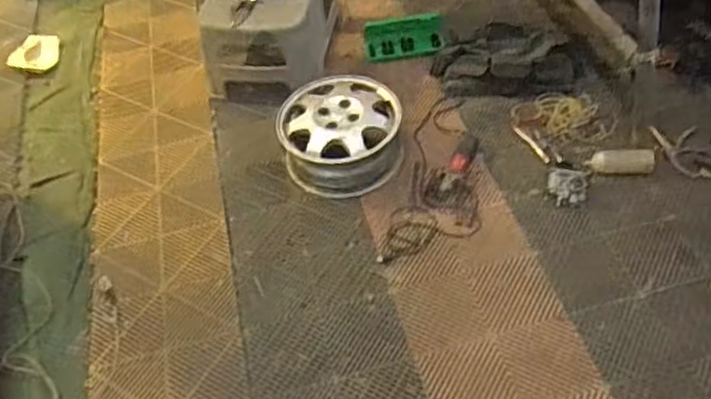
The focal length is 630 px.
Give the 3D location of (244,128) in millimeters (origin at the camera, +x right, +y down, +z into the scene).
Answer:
(-379, -243, 2158)

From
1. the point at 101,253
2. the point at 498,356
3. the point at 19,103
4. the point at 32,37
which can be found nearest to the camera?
the point at 498,356

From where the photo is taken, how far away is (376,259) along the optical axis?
1.744 metres

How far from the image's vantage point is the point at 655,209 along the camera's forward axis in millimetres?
1765

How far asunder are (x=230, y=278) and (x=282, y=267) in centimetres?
14.8

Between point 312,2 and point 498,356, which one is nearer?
point 498,356

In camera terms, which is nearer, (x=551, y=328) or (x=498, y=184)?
(x=551, y=328)

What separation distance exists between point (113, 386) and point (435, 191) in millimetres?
1010

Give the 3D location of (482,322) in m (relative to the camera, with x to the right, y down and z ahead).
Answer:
(0.322, 0.312, 1.601)

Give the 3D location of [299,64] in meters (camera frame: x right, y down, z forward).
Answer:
(-0.193, -0.462, 2.158)

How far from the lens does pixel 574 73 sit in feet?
7.193

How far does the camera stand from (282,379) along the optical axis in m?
1.554

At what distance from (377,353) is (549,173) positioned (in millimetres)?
742

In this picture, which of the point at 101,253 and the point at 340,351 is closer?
the point at 340,351

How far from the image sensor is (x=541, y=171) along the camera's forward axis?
1.877 meters

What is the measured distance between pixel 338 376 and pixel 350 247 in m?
0.389

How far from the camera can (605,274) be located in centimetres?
163.1

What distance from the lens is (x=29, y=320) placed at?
174.7 centimetres

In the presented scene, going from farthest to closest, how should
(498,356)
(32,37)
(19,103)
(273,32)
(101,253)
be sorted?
(32,37)
(19,103)
(273,32)
(101,253)
(498,356)

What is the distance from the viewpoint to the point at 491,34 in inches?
85.16

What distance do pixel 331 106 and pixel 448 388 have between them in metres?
0.891

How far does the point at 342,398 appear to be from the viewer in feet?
4.961

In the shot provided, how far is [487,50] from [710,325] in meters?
1.081
